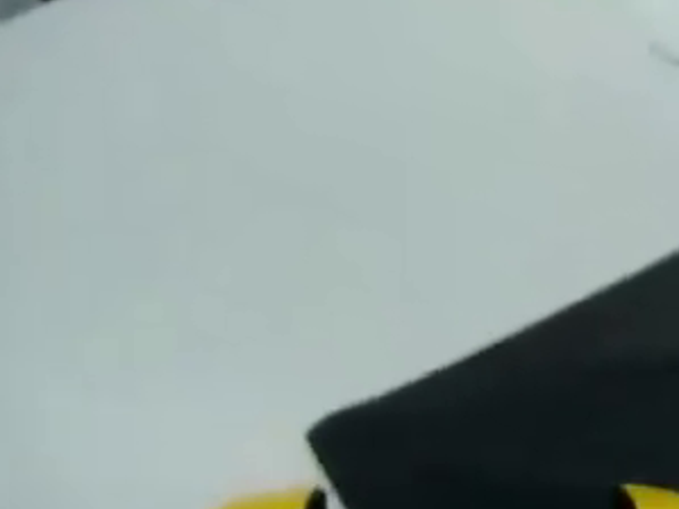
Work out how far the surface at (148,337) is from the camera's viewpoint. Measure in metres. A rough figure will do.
0.20 m
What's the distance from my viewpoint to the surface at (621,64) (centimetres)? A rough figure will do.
34 cm
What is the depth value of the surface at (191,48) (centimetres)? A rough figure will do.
43 cm
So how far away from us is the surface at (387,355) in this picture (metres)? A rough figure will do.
0.18 m
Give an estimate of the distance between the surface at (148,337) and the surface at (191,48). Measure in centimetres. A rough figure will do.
33 cm
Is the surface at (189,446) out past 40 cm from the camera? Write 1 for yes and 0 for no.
0
